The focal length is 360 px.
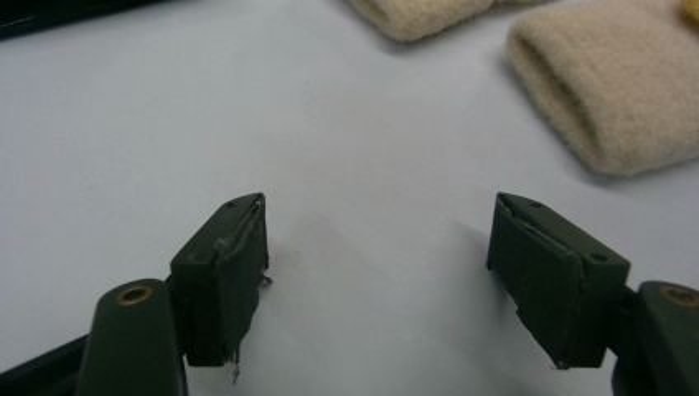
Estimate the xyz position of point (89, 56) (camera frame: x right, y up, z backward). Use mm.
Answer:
(-113, 61, -155)

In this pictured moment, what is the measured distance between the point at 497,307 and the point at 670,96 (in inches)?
3.47

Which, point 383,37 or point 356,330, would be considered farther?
point 383,37

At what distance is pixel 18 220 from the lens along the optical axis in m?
0.115

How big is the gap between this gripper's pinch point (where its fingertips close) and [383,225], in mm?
4

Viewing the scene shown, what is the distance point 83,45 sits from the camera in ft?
0.520

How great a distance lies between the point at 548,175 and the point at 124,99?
0.533 ft

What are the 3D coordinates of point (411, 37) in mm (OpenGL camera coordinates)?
(26, 66, -147)

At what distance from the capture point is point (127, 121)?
136 mm

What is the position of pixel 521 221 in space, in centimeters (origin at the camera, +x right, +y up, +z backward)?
(3.9, -0.5, -8.0)

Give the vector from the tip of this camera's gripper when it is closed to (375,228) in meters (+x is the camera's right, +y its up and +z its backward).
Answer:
(-0.001, -0.003, -0.002)

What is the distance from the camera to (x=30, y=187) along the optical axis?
12.2cm

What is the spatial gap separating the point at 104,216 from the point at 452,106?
0.423 feet

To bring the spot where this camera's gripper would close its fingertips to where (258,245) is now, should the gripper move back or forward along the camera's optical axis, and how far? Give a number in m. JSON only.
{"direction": "back", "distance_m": 0.027}

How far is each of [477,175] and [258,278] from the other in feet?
0.266

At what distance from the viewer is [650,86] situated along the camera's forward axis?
0.115 metres

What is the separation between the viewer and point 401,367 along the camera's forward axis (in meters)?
0.094

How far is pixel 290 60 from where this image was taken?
15.2 cm

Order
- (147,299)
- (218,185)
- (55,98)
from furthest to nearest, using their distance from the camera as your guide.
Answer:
(55,98) > (218,185) > (147,299)

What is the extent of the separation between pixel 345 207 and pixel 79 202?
0.089 metres

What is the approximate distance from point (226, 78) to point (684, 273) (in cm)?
17.2

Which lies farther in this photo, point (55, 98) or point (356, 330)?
point (55, 98)

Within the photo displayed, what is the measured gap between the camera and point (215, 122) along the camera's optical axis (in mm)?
135

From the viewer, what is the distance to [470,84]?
0.145 m

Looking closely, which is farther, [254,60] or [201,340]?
[254,60]

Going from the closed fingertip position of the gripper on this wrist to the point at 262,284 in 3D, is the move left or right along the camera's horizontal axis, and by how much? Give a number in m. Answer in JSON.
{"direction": "left", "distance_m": 0.034}

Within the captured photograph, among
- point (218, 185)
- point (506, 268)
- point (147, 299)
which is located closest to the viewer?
point (147, 299)
